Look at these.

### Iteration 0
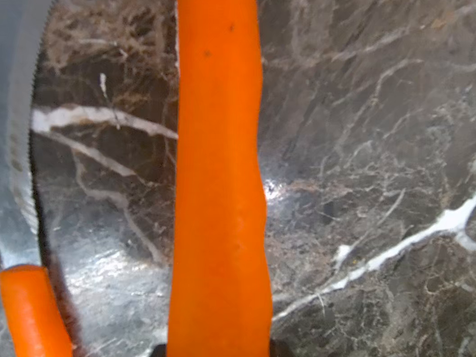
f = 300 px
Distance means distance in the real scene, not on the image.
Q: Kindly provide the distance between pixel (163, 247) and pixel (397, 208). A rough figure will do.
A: 103 mm

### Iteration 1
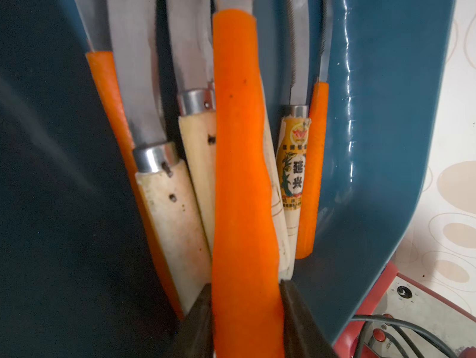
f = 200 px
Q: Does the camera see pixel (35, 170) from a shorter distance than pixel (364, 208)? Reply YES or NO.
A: YES
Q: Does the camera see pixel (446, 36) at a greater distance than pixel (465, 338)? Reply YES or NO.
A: NO
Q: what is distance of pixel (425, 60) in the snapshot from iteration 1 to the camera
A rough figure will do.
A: 137 mm
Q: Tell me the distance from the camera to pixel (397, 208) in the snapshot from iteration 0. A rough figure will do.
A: 139 mm
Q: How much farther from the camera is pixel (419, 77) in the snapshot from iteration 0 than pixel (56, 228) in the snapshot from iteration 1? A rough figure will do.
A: 48 mm
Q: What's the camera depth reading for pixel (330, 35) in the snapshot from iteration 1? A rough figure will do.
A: 151 mm
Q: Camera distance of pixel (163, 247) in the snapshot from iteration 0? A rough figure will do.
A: 117 mm
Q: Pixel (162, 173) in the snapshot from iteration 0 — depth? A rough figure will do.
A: 109 mm
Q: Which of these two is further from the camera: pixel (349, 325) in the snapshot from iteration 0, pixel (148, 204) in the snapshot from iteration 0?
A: pixel (349, 325) in the snapshot from iteration 0
